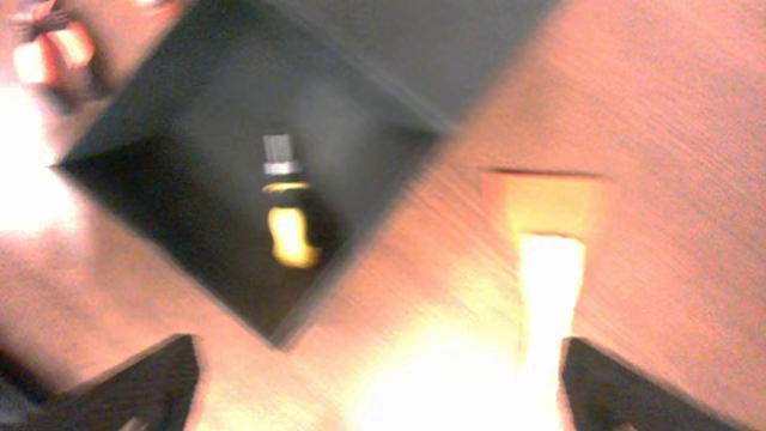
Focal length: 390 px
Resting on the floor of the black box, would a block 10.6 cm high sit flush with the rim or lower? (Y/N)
N
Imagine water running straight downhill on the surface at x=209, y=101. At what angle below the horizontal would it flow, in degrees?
about 3°
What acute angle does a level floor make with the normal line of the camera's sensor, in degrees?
about 87°
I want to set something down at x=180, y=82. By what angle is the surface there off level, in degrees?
about 86°
